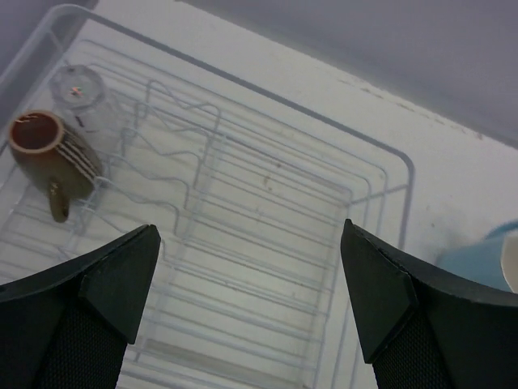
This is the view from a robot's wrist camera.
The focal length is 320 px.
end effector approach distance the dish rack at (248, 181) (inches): 8.3
